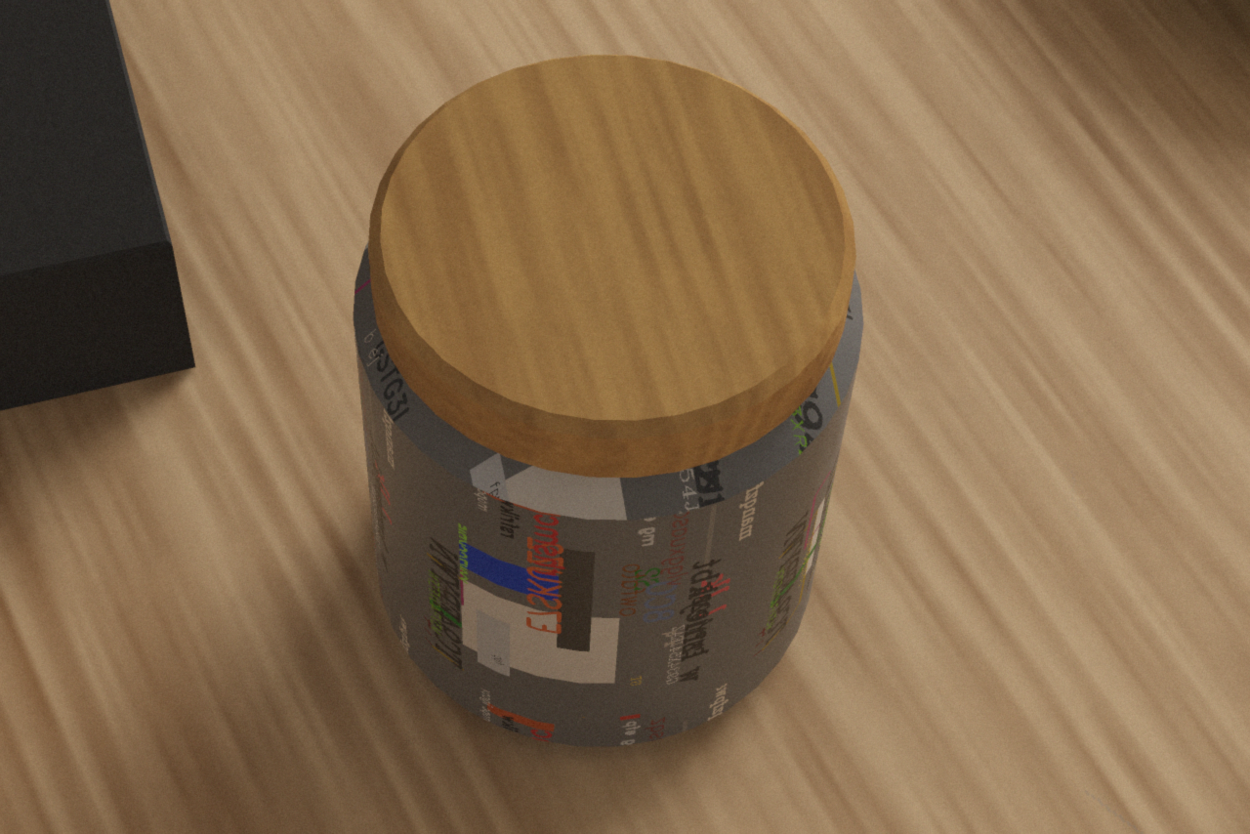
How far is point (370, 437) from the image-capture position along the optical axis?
0.403 metres

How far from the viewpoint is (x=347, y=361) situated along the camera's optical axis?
0.492 metres

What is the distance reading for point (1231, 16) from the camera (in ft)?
1.829

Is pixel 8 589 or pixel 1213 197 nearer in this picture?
pixel 8 589

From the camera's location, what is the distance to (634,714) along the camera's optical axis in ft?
1.408

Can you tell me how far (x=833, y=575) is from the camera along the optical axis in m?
0.468

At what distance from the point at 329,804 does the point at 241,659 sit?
0.115 feet

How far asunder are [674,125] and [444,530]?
0.252 ft

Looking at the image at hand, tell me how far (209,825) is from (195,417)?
90mm

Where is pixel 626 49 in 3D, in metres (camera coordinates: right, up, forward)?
(0.000, 0.084, 0.544)

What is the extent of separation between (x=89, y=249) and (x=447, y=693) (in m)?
0.109

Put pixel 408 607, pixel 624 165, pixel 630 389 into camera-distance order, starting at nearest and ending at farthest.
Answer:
pixel 630 389, pixel 624 165, pixel 408 607

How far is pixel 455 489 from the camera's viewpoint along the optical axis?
1.243 ft

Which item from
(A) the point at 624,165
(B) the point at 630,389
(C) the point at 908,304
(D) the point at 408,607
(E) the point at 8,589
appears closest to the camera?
(B) the point at 630,389

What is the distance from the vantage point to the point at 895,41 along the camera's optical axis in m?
0.549

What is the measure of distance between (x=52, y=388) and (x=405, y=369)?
13.4 cm

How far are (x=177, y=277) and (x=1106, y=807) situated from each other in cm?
20.5

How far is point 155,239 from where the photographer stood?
45.5 cm

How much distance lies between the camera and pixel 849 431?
0.487 metres

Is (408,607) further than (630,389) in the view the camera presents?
Yes

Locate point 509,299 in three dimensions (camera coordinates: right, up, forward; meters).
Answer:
(-0.018, 0.018, 0.371)

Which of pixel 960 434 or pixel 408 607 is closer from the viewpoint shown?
pixel 408 607

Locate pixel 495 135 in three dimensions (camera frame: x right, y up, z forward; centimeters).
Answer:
(-2.1, 4.6, 38.9)
